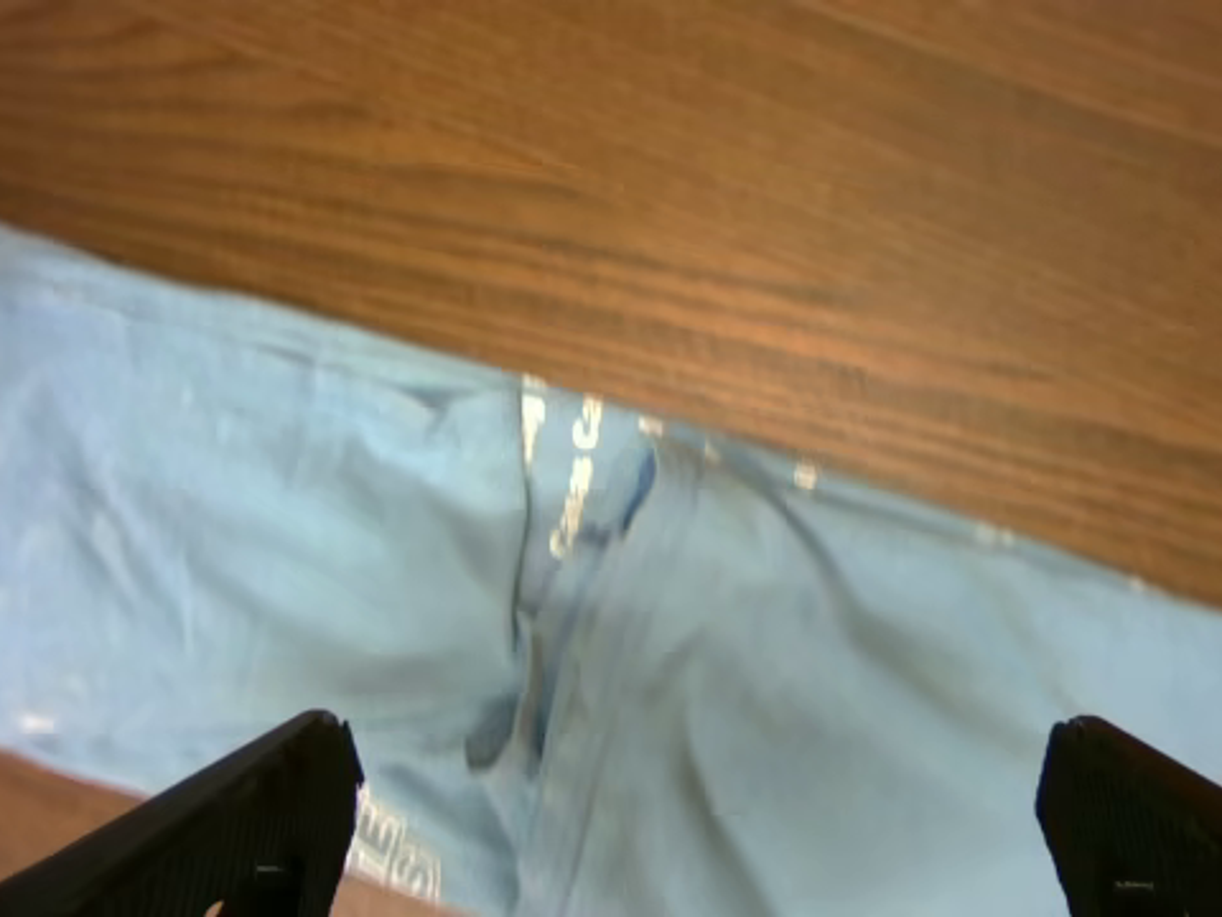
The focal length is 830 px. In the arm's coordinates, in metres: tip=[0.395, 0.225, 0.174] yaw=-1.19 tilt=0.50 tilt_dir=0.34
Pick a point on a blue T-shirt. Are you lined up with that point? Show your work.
Blue T-shirt: at (701, 673)
Where the gripper would land: (688, 598)
Gap right in the image ≈ 0.004 m
Gap up in the image ≈ -0.025 m
Image right, in the arm's axes = (cos(yaw), sin(yaw)) = (cos(-1.19), sin(-1.19)) = (0.372, -0.928)
Image up, in the arm's axes = (-sin(yaw), cos(yaw)) = (0.928, 0.372)
Move = gap right × image right + gap up × image up = 0.004 × (0.372, -0.928) + (-0.025) × (0.928, 0.372) = (-0.022, -0.013) m
Goal = tip + move = (0.395, 0.225) + (-0.022, -0.013) = (0.373, 0.212) m
Distance to move = √((-0.022)² + (-0.013)²) = 0.026 m
Lined up (within 0.02 m)? 0.026 ≥ 0.02, so no
